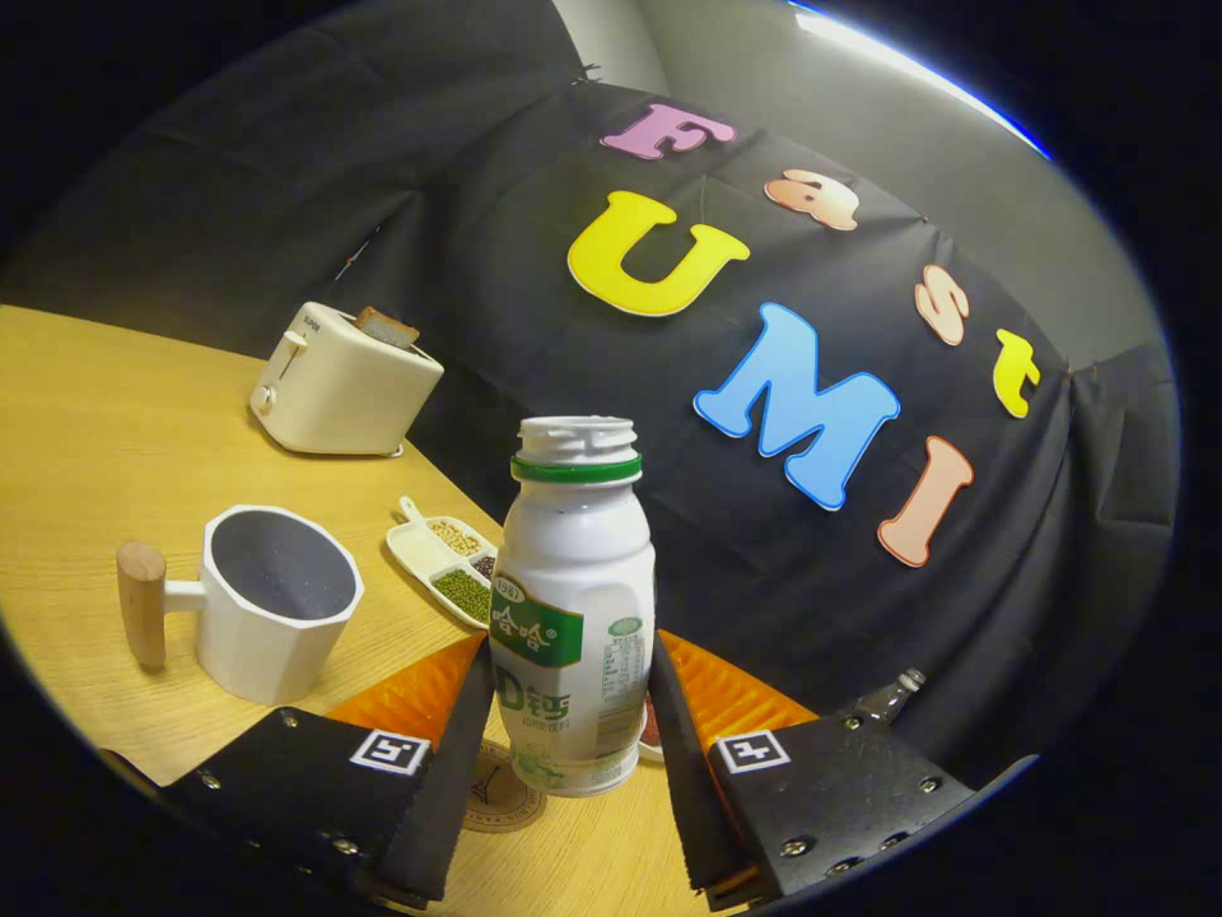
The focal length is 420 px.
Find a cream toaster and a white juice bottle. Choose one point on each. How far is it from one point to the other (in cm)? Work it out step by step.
Cream toaster: pixel (346, 382), depth ≈ 45.2 cm
White juice bottle: pixel (573, 600), depth ≈ 10.2 cm
Offset in the image plane ≈ 33.0 cm
Depth offset = 45.2 - 10.2 = 35.0 cm
Distance = √(offset in the image plane² + depth offset²) = √(33.0² + 35.0²) = 48.1 cm
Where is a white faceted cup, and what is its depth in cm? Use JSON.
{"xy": [283, 600], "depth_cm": 17.6}
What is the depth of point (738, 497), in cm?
68.9
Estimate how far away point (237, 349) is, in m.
0.77
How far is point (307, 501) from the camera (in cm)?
38.2
